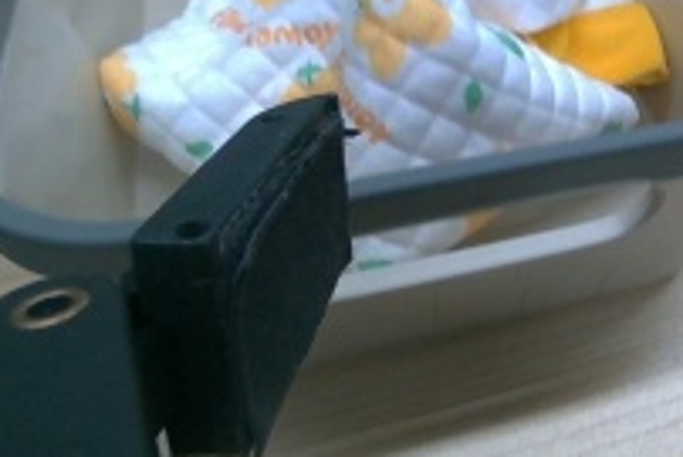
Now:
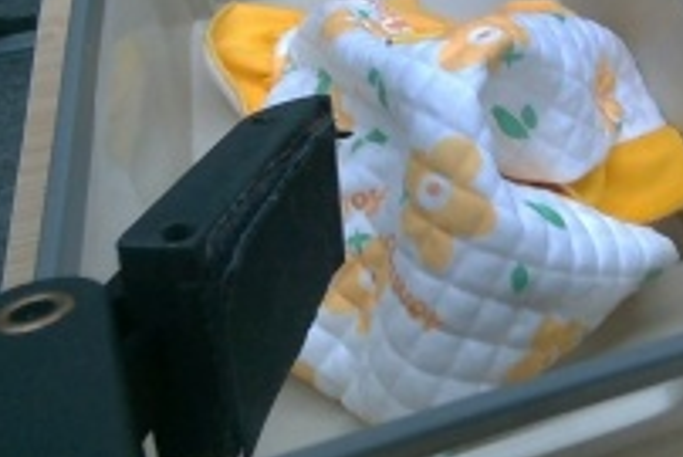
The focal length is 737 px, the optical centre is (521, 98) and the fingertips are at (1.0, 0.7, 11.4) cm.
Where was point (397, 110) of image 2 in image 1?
out of view
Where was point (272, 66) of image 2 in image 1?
out of view
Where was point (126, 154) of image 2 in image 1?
out of view
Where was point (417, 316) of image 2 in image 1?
[364, 128]
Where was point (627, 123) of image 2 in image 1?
out of view
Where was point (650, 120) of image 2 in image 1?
out of view
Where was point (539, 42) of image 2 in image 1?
out of view
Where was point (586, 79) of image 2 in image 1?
out of view
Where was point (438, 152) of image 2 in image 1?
out of view
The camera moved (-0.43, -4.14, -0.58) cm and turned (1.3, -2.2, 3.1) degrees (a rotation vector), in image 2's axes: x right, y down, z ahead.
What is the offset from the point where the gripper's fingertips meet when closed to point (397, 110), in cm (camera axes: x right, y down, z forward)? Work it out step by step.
Same point in image 1: out of view, so can't triangulate
Depth ≈ 20.0 cm
Right of the camera = (x − centre x) × depth ÷ focal length = (397 − 521) × 20.0 ÷ 737 = -3.4 cm
Down from the camera = (y − centre y) × depth ÷ focal length = (110 − 98) × 20.0 ÷ 737 = 0.3 cm
Offset = (right, down, depth) − fingertips = (-3.4, 0.3, 20.0) − (1.0, 0.7, 11.4) = (-4.4, -0.4, 8.6) cm
If I closed now, would that point be between the fingertips? no
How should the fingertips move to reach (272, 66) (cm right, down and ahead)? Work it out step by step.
Same point in image 1: out of view, so can't triangulate
Depth ≈ 29.8 cm
Right of the camera = (x − centre x) × depth ÷ focal length = (272 − 521) × 29.8 ÷ 737 = -10.1 cm
Down from the camera = (y − centre y) × depth ÷ focal length = (66 − 98) × 29.8 ÷ 737 = -1.3 cm
Offset = (right, down, depth) − fingertips = (-10.1, -1.3, 29.8) − (1.0, 0.7, 11.4) = (-11.1, -2.0, 18.4) cm
If I closed now, would that point be between the fingertips? no
